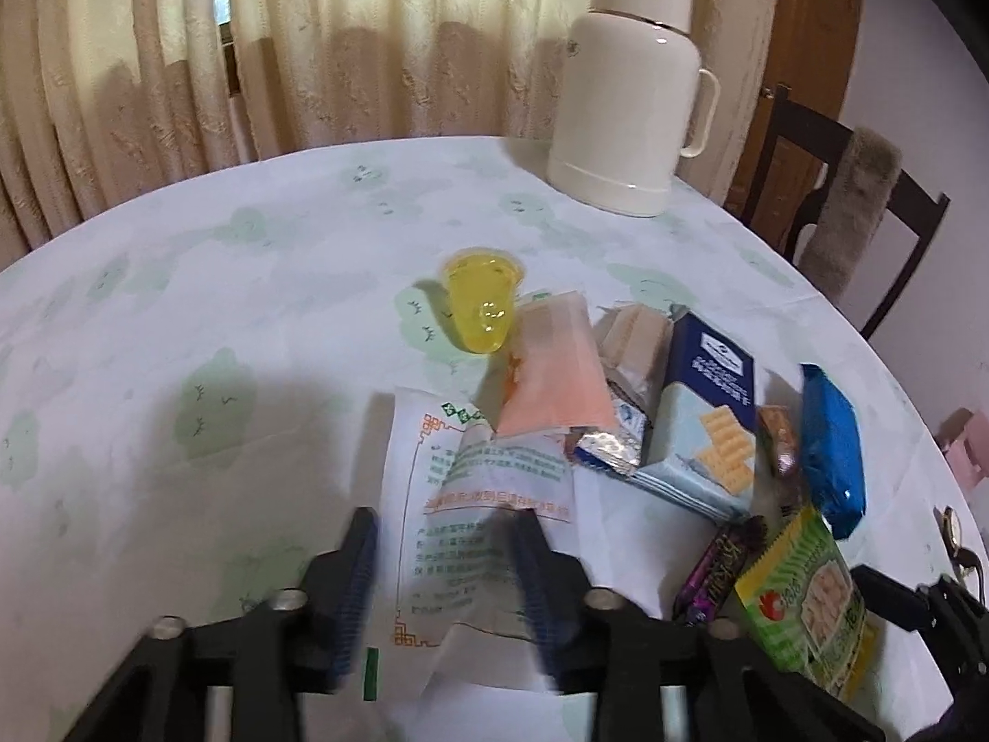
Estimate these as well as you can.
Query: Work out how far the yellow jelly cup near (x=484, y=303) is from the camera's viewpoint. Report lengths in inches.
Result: I'd say 7.8 inches.
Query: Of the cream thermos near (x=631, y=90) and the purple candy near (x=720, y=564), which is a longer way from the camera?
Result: That's the cream thermos.
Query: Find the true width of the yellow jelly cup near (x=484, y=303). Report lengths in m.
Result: Around 0.035 metres across.
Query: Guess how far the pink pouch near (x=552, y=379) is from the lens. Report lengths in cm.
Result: About 16.7 centimetres from the camera.
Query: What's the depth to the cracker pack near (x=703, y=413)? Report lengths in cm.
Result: About 16.3 centimetres.
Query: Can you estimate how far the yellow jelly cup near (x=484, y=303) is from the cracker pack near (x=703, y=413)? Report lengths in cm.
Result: Best guess: 11.6 centimetres.
